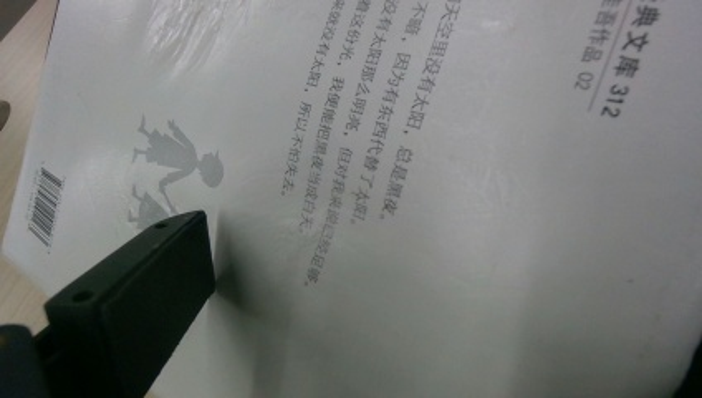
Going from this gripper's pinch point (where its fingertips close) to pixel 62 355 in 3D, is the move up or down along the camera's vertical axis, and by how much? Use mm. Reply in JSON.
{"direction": "down", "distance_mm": 17}

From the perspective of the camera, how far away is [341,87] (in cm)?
7.7

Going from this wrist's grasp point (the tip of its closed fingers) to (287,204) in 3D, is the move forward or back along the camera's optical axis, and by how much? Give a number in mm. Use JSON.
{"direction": "back", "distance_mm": 35}

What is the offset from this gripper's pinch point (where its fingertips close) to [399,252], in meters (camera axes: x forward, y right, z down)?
(-0.044, 0.000, 0.003)

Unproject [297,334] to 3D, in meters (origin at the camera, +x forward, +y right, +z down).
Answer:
(0.076, -0.011, 0.028)

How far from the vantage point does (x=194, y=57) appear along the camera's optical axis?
0.094 meters

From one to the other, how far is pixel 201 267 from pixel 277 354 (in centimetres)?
2.6

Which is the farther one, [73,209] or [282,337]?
[73,209]

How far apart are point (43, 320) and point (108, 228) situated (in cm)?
12.1

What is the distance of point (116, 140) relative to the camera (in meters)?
0.104

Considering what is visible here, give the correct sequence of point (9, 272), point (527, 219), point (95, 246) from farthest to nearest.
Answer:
1. point (9, 272)
2. point (95, 246)
3. point (527, 219)

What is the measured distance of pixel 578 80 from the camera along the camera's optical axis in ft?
0.201

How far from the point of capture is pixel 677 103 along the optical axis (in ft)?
0.213

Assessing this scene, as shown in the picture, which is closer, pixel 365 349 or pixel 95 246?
pixel 365 349

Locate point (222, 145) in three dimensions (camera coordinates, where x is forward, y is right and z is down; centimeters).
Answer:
(8.8, -3.1, -1.3)

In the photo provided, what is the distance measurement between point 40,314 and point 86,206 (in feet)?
0.380

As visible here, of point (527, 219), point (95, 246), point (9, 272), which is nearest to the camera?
point (527, 219)

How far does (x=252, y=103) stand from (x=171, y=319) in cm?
5.0

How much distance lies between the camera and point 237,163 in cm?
8.5

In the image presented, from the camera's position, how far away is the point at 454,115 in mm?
70

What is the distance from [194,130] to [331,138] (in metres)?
0.039

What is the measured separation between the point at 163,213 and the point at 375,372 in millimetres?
67

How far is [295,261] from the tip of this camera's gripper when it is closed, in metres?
0.043

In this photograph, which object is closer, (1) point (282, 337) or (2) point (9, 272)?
(1) point (282, 337)

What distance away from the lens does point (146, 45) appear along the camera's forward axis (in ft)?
0.330

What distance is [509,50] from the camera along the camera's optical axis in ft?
0.220

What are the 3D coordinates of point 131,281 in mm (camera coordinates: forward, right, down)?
(61, -38, 14)
